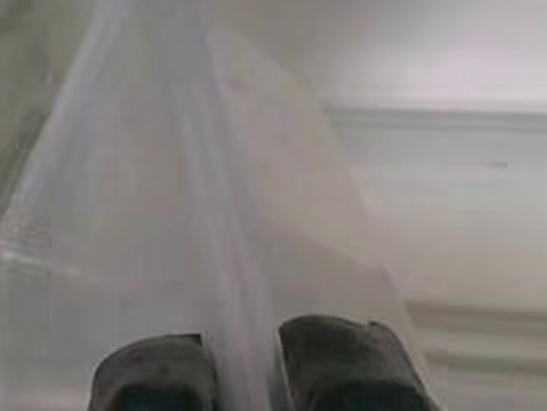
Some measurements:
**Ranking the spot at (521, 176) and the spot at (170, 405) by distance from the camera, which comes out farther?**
the spot at (521, 176)

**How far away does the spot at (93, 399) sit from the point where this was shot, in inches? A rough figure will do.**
about 3 inches

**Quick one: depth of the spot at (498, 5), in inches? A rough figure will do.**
about 17 inches

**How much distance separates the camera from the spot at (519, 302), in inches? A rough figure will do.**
about 20 inches

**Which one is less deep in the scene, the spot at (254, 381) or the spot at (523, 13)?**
the spot at (254, 381)

